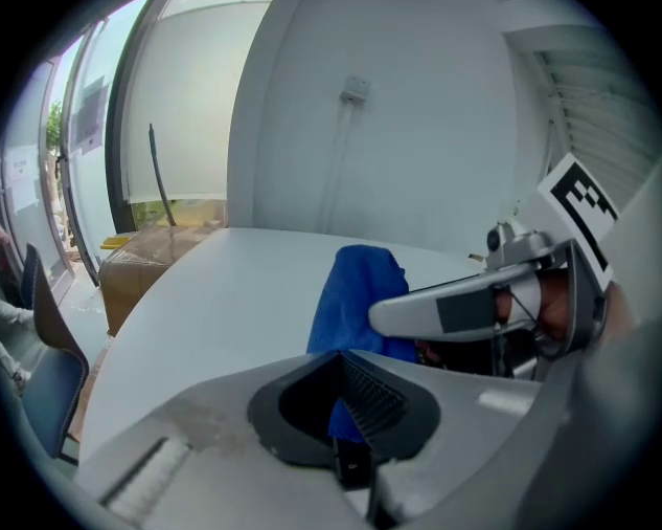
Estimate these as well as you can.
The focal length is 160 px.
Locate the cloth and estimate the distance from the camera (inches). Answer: (356,295), 4.6 inches
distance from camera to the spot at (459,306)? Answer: approximately 2.4 inches
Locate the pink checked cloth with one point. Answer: not in the image
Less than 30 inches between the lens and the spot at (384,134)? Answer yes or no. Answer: yes
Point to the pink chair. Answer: no pink chair in this image
